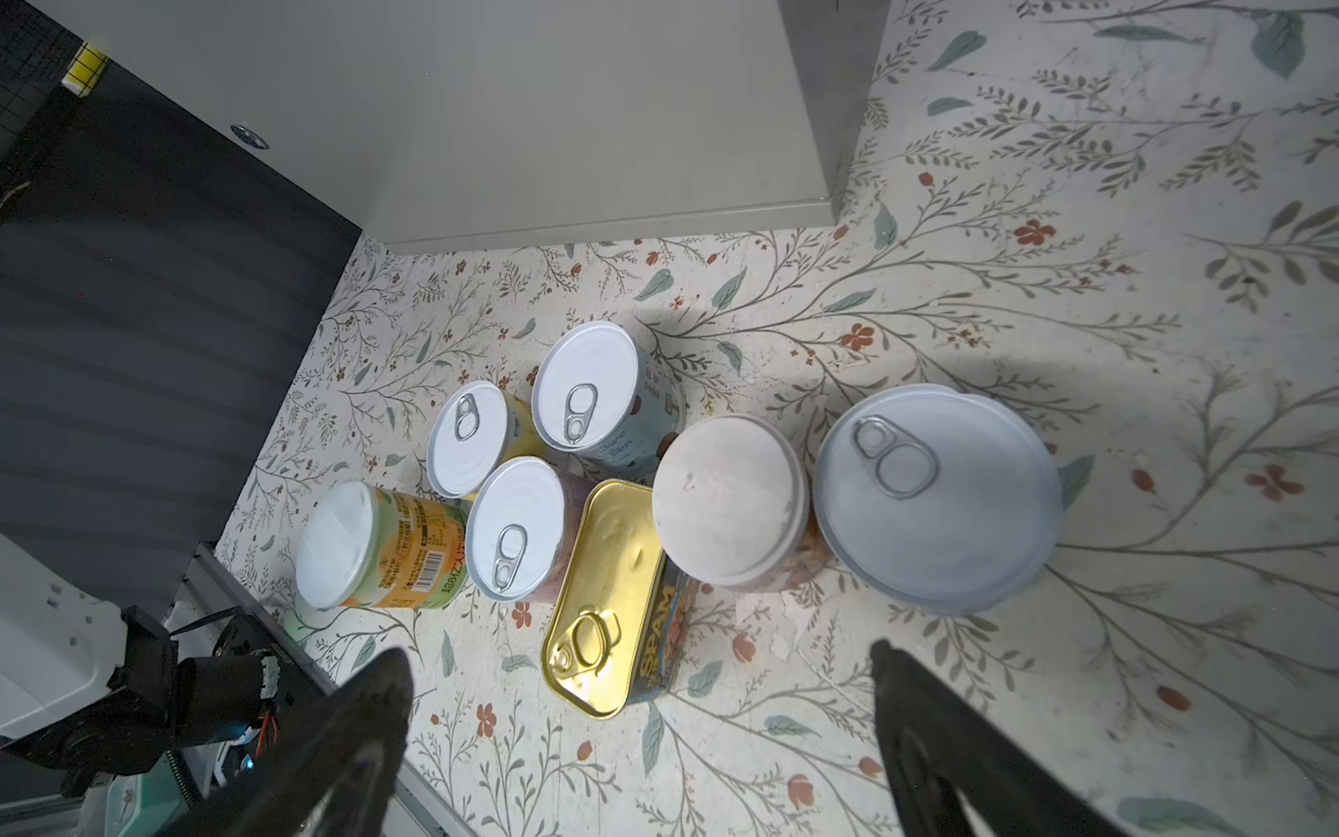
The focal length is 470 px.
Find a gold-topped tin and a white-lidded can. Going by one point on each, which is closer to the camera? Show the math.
Gold-topped tin: at (625, 600), depth ≈ 22.7 cm
White-lidded can: at (607, 399), depth ≈ 25.9 cm
Comparison: 22.7 < 25.9
Answer: gold-topped tin
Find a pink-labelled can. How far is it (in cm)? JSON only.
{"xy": [527, 507], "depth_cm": 26.2}
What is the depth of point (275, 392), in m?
0.66
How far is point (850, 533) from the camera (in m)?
0.17
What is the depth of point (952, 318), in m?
0.24
